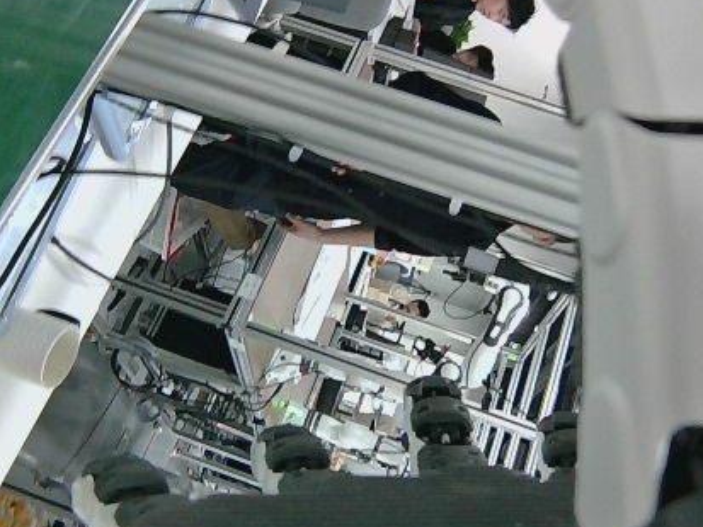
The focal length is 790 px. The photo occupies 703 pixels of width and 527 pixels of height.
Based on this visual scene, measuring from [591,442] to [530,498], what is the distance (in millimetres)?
22

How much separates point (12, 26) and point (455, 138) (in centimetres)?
32.6

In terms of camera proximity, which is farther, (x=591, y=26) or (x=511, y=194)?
(x=511, y=194)

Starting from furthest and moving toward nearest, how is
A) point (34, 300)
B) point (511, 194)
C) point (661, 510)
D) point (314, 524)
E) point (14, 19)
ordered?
1. point (34, 300)
2. point (511, 194)
3. point (14, 19)
4. point (314, 524)
5. point (661, 510)

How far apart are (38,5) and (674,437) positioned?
0.363m

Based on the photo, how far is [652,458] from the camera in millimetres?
91

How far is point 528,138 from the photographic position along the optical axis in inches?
23.21

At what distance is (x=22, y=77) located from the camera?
1.241 feet

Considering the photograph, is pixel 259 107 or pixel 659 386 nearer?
pixel 659 386

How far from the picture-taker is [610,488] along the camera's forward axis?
9.5 cm

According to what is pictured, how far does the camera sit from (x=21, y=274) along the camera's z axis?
95.2 centimetres

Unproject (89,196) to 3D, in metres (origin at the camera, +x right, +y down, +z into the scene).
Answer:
(-0.365, -0.094, 1.109)

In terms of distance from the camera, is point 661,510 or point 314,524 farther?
point 314,524

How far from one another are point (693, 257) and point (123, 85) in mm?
586

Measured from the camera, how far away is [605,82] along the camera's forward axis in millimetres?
108

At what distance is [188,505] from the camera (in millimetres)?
115

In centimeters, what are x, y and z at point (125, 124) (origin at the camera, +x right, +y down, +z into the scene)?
(-26.6, -16.3, 93.5)

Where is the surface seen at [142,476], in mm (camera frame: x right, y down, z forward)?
(-64, 66, 245)

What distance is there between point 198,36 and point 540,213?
0.971 feet

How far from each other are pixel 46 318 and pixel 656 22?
0.981 meters

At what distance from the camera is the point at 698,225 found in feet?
0.311

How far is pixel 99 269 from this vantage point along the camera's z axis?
4.008ft

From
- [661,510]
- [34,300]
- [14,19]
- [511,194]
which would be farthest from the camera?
[34,300]
